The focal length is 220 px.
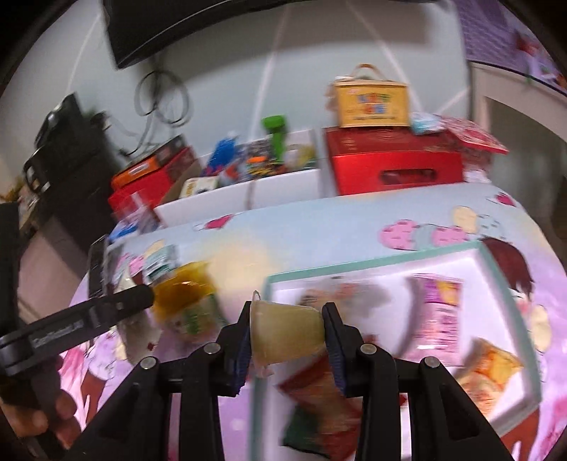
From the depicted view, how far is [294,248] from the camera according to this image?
31.5 cm

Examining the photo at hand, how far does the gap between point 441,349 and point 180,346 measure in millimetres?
281

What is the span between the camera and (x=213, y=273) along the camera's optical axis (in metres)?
0.32

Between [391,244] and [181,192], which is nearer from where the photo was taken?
[391,244]

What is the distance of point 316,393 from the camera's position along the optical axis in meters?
0.13

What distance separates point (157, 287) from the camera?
25.7 centimetres

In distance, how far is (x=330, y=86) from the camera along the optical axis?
494 millimetres

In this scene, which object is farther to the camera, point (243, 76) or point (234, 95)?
point (234, 95)

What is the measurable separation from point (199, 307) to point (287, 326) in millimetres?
196

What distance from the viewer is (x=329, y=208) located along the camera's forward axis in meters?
0.36

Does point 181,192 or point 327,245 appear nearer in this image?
point 327,245

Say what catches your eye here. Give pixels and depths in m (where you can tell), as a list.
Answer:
- teal-rimmed white tray (372, 264): 0.239 m
- orange packet (489, 369)
- purple packet (439, 309): 0.160 m
- yellow carry box (372, 103): 0.440 m
- pale yellow jelly cup (287, 333): 0.099 m
- red box (393, 167): 0.398 m

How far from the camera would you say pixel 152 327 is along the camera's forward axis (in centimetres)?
14.4

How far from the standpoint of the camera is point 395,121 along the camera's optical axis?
0.46m

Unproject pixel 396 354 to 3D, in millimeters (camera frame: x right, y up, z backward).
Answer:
(107, -102, -176)

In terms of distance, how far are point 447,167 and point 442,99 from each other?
1.133ft

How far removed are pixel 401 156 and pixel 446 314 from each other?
0.36 meters

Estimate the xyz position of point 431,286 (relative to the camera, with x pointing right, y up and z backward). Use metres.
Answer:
(0.143, -0.036, -0.180)
